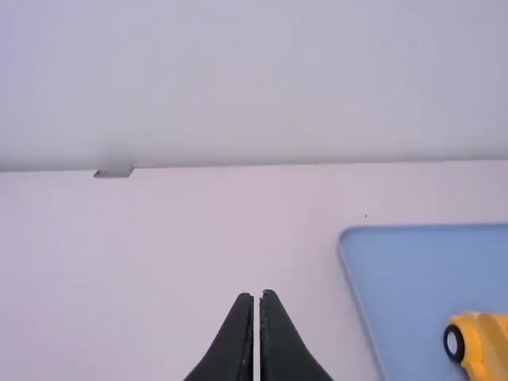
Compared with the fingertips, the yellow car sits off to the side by 7 inches to the right.
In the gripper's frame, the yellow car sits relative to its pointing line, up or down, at 5 inches down.
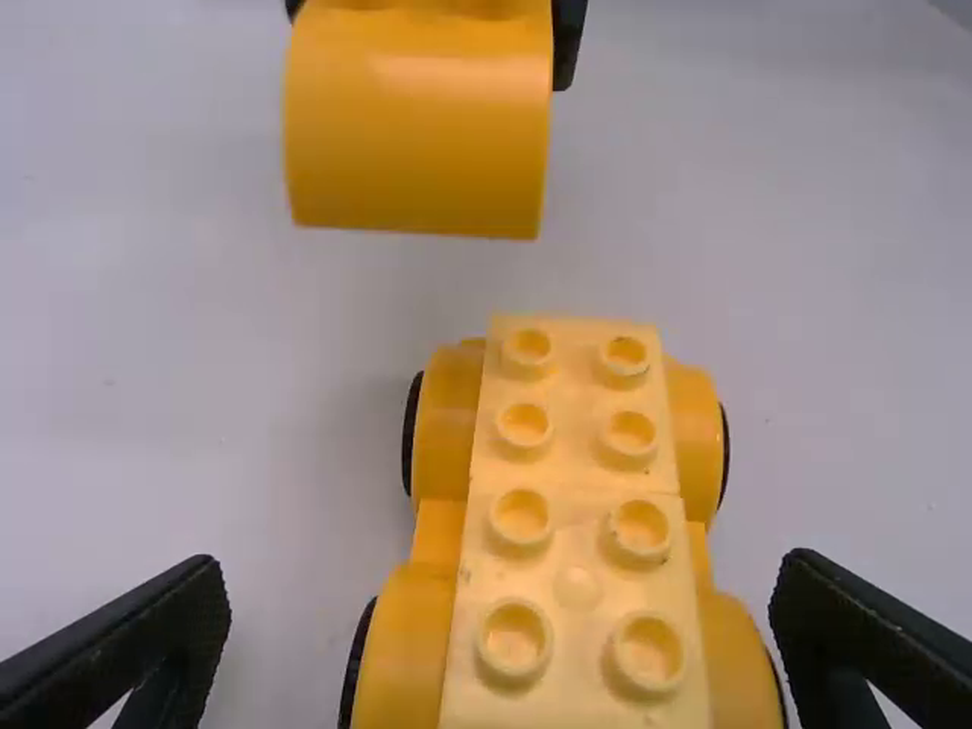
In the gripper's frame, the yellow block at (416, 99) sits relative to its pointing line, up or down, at 3 inches up.
